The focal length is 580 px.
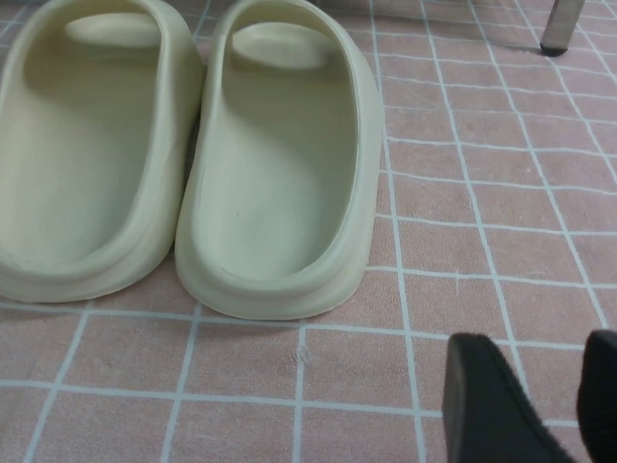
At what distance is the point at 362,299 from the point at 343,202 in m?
0.052

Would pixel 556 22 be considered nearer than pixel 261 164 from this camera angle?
No

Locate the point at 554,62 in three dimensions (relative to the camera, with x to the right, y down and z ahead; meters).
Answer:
(0.201, -0.138, 0.484)

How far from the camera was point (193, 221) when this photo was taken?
0.902 feet

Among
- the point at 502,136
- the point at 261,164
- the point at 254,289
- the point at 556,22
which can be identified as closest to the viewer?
the point at 254,289

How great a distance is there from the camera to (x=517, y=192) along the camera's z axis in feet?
1.171

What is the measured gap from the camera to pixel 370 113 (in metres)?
0.315

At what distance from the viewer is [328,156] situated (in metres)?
0.328

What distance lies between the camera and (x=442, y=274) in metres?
0.304

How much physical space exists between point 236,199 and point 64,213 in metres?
0.089

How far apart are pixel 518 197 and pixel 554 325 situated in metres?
0.098

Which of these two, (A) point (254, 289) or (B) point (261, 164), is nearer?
(A) point (254, 289)

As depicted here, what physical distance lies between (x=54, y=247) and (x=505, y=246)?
0.775 feet

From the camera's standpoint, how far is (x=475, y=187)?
360 mm

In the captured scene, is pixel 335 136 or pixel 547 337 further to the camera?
pixel 335 136

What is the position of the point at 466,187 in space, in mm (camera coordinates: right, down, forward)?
(97, -27, 359)

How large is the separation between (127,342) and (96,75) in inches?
7.24

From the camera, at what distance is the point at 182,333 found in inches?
10.57

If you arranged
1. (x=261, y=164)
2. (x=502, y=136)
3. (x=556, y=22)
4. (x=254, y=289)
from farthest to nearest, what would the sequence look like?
(x=556, y=22) > (x=502, y=136) > (x=261, y=164) > (x=254, y=289)

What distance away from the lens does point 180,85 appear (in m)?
0.319

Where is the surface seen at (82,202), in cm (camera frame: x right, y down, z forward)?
(-11.9, -1.5, 30.9)

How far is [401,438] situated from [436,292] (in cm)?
8.4

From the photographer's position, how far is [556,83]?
0.458 metres
